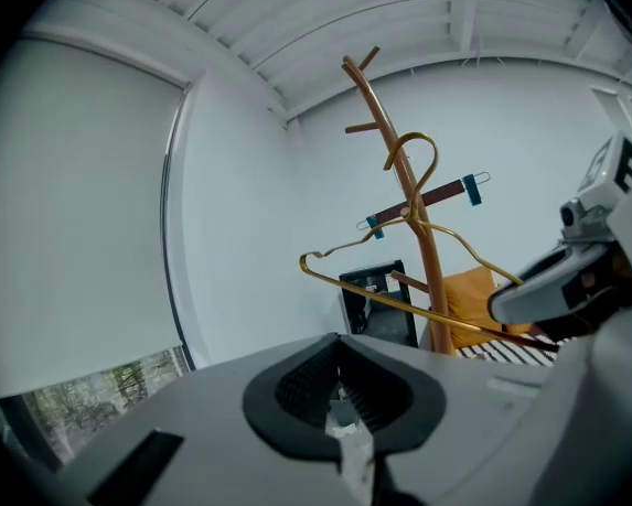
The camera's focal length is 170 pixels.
Depth comparison between the point at (247, 223) and the coat stand at pixel (408, 179): which is farther? Reply in plain English.
The point at (247, 223), I'd say.
In this picture, how far from the camera is the point at (236, 195)? Report lengths in inches. Reply in plain English.
Approximately 35.4 in.
Which object, the point at (341, 122) or the point at (267, 232), has more distance to the camera? Reply in plain English.
That would be the point at (341, 122).
distance from camera to the point at (456, 314)? Report lengths in inches. Reply in plain English.
Around 33.2 in.
Tell me how far into the scene the point at (394, 283) sits, measured from the camera. Report lengths in inches. Reply in plain English.
The point at (394, 283) sits about 34.2 in away.
